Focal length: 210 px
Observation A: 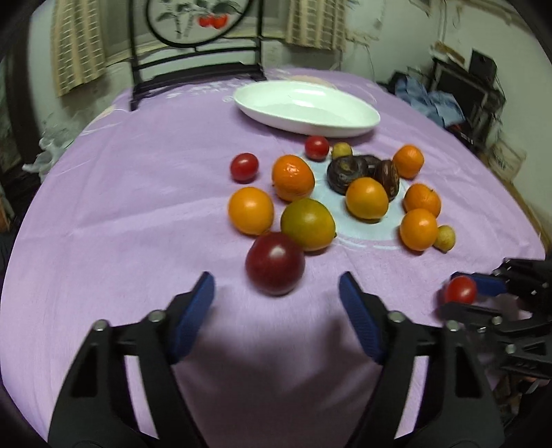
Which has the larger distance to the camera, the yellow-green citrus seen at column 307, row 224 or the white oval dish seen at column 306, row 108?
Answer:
The white oval dish
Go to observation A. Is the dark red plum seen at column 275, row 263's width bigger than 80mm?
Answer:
No
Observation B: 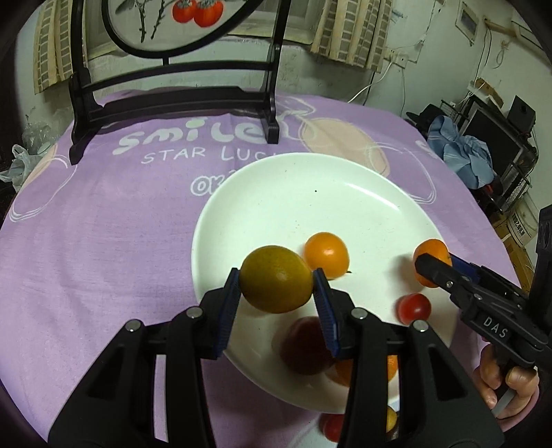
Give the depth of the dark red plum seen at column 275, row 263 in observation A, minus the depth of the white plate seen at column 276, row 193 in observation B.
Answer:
-98mm
